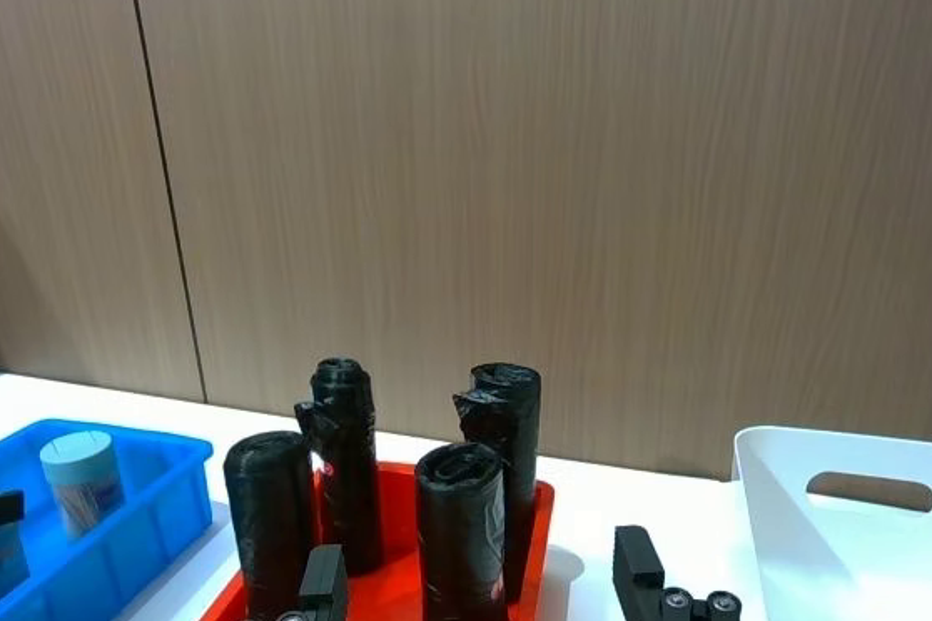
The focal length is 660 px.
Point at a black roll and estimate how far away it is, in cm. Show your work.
Position in the image: (458, 476)
Endpoints: (422, 570), (502, 567)
Span in the image = sqrt((502 - 422)^2 + (570 - 567)^2) = 80 px
Physical span ≈ 4.1 cm
Distance = focal length * physical span / span in the image = 660 * 4.1 / 80 = 33.8 cm
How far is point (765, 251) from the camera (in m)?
0.521
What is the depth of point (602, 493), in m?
0.593
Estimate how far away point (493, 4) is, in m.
0.520
